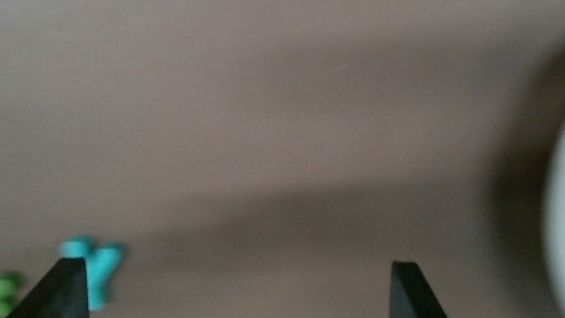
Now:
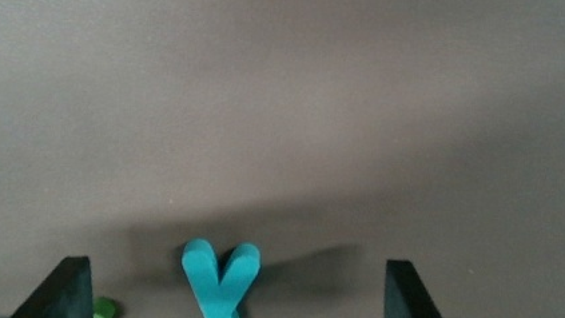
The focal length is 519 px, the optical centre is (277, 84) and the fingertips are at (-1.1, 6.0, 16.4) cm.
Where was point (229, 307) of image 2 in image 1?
[97, 286]
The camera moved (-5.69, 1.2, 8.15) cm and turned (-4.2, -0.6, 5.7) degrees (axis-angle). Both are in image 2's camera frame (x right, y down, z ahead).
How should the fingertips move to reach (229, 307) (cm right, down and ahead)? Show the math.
In image 1: (97, 286)
Lens distortion: small
Corrected for the turn = (97, 286) rotated by (4.2, 0.6, -5.7) degrees = (126, 259)
Disparity in x = 126 − 229 = -103 px
Pixels from centre = 126 − 277 = -151 px
Depth = (focal length × move right − pixels from centre × move ahead) ÷ disparity = (519 × (-5.69) − (-151) × 8.15) ÷ (-103) = (-2953.11 − (-1230.65)) ÷ (-103) = -1722.46 ÷ (-103) = 16.7 cm
Right of the camera = (x − centre x) × depth ÷ focal length = (229 − 277) × 16.7 ÷ 519 = -1.5 cm
Down from the camera = (y − centre y) × depth ÷ focal length = (307 − 84) × 16.7 ÷ 519 = 7.2 cm
From the fingertips = (right, down, depth) − fingertips = (-1.5, 7.2, 16.7) − (-1.1, 6.0, 16.4) = (-0.4, 1.2, 0.3) cm
Between the fingers? maybe
